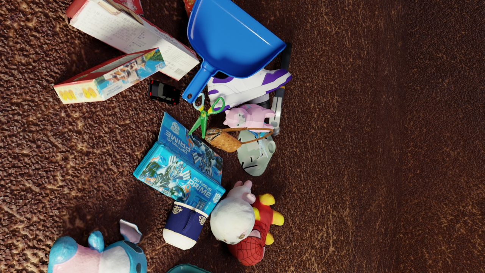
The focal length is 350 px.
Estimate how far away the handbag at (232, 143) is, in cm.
86.8
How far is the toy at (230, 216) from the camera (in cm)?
90.9
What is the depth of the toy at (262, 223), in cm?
100.0
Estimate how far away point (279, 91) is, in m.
1.107
